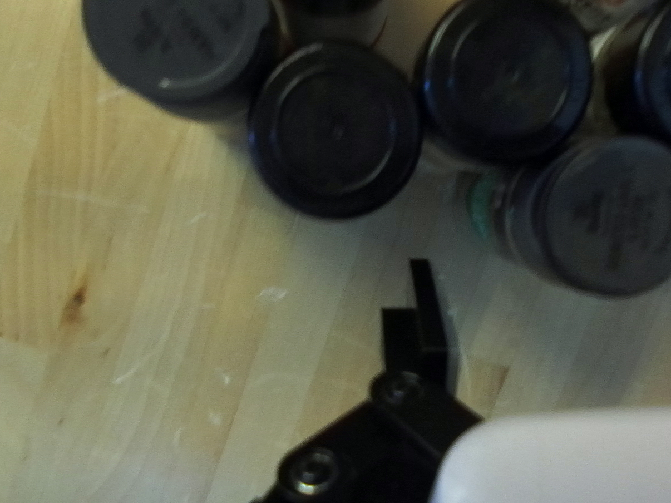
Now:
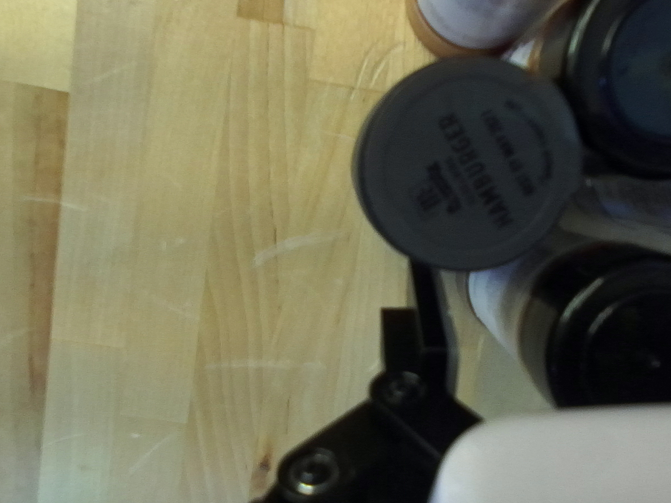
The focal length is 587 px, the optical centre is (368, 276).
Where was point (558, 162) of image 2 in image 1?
moved
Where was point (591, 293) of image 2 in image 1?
moved
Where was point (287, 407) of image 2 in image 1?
[109, 245]
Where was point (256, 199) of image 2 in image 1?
hidden
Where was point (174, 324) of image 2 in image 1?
[11, 144]
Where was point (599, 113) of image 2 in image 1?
moved
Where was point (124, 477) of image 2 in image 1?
out of view
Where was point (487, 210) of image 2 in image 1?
moved
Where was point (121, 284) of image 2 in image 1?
out of view
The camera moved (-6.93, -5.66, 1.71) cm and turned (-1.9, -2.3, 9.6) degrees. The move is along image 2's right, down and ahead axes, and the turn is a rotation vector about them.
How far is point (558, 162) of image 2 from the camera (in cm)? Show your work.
Match in image 1: it moved, so can't triangulate
Depth by eye ~ 11.6 cm
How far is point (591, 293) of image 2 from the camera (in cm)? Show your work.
Match in image 1: it moved, so can't triangulate
Depth by eye ~ 12.4 cm
